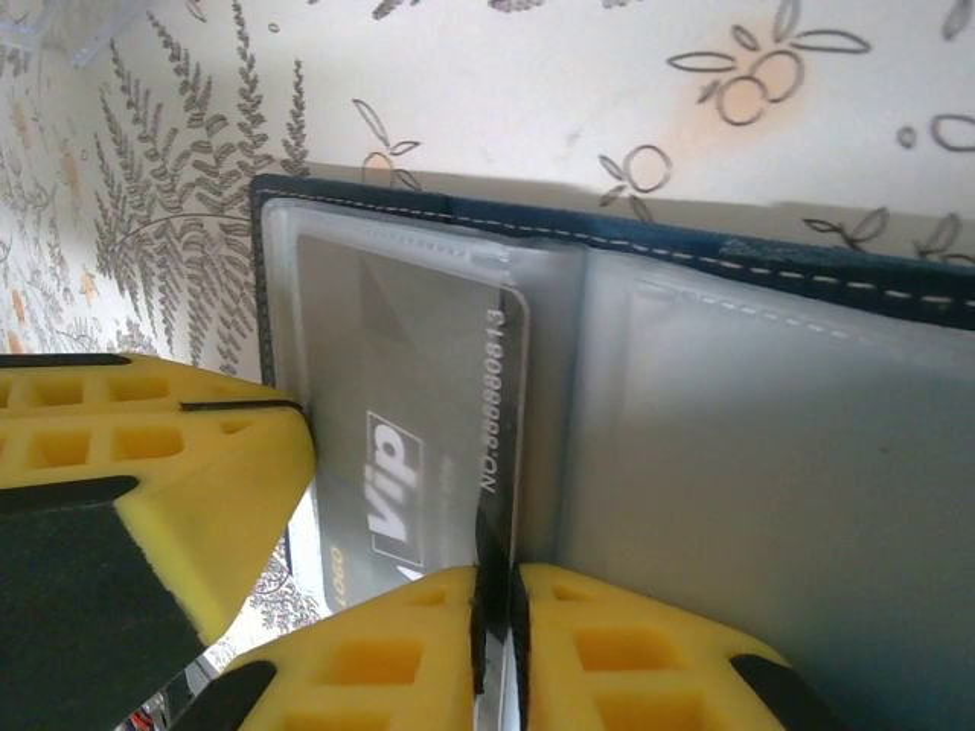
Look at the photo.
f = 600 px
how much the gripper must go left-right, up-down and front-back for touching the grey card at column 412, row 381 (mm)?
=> 14 millimeters left / 28 millimeters up / 18 millimeters forward
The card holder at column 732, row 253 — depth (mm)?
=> approx. 66 millimeters
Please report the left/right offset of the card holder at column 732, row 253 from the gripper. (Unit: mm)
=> 26 millimeters right
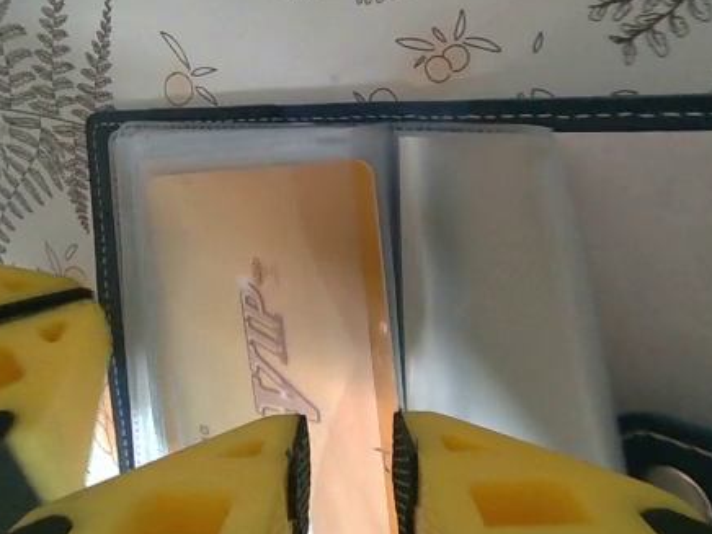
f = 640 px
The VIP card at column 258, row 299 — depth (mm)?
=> approx. 131 millimeters
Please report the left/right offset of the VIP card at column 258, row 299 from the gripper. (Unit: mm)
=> 18 millimeters left
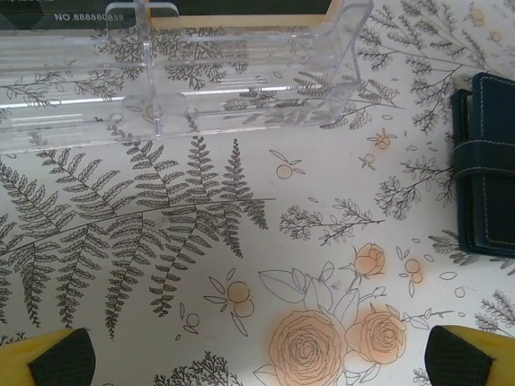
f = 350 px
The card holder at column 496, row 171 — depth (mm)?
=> approx. 190 millimeters
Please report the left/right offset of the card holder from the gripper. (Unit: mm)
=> 132 millimeters right
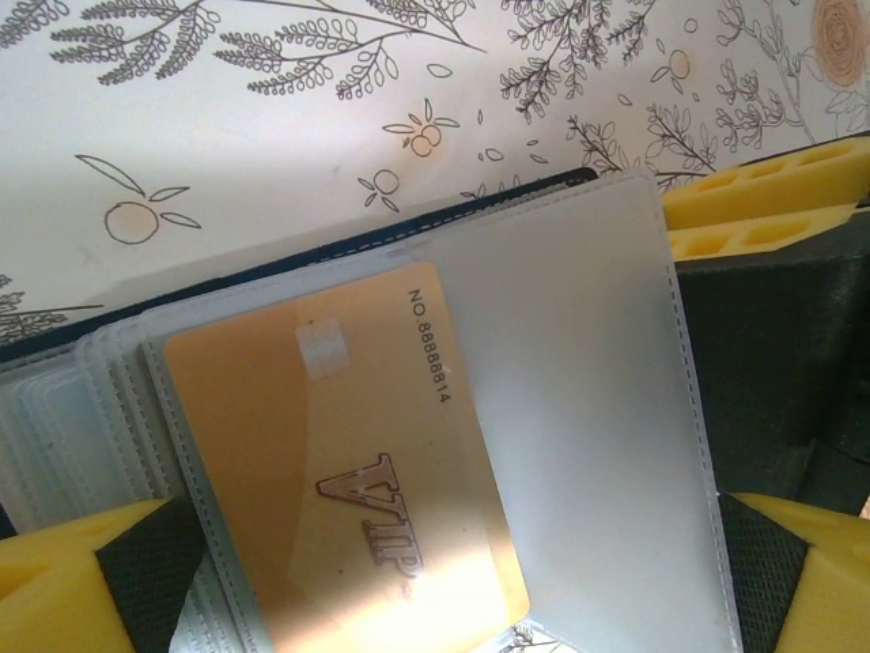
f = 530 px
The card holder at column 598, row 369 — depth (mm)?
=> approx. 102 millimeters
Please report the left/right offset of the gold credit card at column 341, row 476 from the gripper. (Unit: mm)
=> 19 millimeters left
